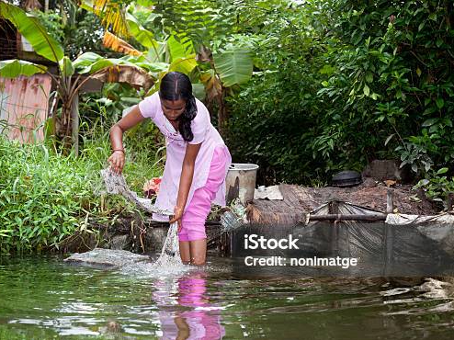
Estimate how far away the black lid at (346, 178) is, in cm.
775.0
